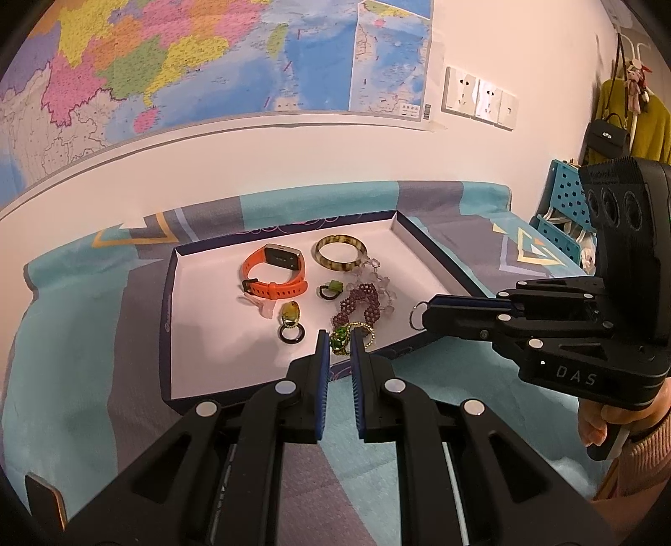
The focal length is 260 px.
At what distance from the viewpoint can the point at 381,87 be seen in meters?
0.309

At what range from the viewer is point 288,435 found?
0.215ft

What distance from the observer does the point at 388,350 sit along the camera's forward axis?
0.617 feet

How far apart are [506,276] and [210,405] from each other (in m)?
0.365

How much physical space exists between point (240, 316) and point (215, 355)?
1.85 inches

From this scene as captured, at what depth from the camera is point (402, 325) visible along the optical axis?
0.235 m

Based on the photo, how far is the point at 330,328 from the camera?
0.227 metres

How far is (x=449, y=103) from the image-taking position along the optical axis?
0.354m

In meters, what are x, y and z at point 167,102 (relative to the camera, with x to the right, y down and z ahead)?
(-0.208, -0.205, 0.212)

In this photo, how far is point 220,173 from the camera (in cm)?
30.2

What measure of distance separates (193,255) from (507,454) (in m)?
0.316

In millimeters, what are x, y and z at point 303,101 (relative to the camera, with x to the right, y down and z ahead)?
(-45, -223, 287)

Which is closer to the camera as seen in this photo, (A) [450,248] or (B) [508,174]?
(A) [450,248]

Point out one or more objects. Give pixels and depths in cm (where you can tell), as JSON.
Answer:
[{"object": "tray", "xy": [167, 319], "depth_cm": 18.7}, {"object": "green charm", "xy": [347, 336]}]

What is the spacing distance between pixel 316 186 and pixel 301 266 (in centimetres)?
16.3

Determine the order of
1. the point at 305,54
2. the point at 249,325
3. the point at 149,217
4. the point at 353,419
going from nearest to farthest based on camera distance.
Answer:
the point at 353,419 < the point at 249,325 < the point at 305,54 < the point at 149,217

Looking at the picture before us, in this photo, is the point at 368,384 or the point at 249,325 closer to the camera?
the point at 368,384

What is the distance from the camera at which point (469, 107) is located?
368 mm
